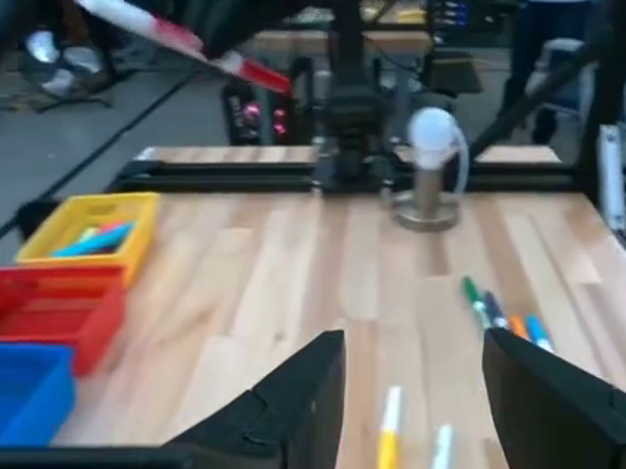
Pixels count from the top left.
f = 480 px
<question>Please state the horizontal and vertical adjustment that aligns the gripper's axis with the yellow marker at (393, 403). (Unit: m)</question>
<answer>0.005 meters to the right, then 0.194 meters down.</answer>
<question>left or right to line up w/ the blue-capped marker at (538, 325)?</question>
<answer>Right.</answer>
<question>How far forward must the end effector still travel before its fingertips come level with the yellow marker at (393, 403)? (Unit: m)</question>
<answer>Approx. 0.253 meters.</answer>
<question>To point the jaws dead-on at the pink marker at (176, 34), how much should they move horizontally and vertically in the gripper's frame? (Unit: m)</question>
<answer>0.112 meters to the left, then 0.086 meters up.</answer>
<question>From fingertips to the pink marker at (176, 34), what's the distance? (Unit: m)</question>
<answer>Approx. 0.221 meters.</answer>
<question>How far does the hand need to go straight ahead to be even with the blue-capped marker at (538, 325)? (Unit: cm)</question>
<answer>Approx. 34.5 centimeters.</answer>
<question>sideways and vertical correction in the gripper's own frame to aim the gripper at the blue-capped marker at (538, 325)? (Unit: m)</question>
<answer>0.156 meters to the right, then 0.165 meters down.</answer>
